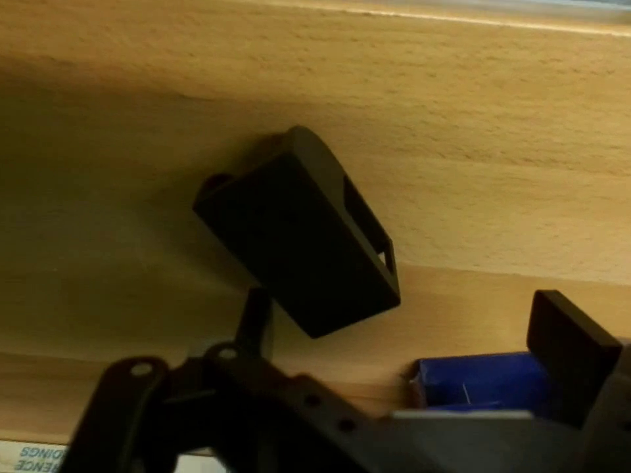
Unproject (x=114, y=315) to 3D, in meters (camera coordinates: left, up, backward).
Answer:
(0.114, -0.044, -0.272)

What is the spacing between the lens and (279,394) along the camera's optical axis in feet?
0.303

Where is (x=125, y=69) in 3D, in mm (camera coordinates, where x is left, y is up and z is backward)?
(75, 66, -190)

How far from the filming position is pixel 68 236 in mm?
240

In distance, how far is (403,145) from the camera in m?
0.204

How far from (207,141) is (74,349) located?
0.168m

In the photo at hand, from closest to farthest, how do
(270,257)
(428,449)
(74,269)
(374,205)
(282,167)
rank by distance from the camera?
(428,449) → (282,167) → (270,257) → (374,205) → (74,269)

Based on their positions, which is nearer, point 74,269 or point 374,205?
point 374,205

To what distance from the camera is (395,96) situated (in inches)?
7.57

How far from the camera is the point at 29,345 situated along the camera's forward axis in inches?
11.37

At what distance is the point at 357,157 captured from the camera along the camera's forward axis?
209 mm

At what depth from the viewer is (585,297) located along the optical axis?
25.0 cm

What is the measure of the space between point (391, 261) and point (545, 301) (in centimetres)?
8.4

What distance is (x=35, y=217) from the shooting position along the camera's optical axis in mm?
234

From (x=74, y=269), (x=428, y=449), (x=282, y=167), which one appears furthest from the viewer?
(x=74, y=269)

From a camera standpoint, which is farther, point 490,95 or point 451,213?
point 451,213

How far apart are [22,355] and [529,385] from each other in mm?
302

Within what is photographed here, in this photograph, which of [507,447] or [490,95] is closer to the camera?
[507,447]

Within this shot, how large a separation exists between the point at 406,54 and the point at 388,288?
0.091 metres

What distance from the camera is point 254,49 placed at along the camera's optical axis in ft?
0.602

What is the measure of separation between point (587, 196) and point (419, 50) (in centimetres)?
10.2

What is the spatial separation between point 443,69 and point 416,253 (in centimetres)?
8.9

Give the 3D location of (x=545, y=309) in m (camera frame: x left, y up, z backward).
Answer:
(-0.071, -0.022, -0.150)
